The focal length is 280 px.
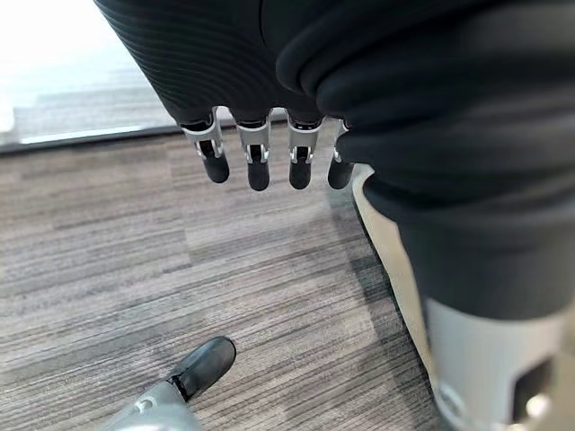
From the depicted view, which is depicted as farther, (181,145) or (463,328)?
(181,145)

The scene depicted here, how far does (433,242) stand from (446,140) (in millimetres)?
23

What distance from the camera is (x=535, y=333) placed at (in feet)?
0.207

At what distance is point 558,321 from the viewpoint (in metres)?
0.062

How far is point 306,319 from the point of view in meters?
0.561

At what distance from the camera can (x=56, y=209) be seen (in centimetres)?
52.4

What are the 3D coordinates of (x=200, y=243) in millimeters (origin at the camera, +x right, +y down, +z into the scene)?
(-187, 24, 566)

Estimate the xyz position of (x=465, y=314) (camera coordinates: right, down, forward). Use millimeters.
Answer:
(41, 20, 67)

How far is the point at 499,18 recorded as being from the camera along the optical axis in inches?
1.57

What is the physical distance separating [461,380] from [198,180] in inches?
23.93

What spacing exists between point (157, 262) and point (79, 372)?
20.8cm

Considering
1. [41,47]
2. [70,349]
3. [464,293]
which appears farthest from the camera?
[41,47]

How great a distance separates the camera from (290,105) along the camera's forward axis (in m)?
0.102

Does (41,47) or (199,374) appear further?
(41,47)

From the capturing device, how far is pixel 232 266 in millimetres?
565

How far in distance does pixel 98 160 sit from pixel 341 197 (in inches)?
20.65

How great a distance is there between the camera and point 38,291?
18.93 inches
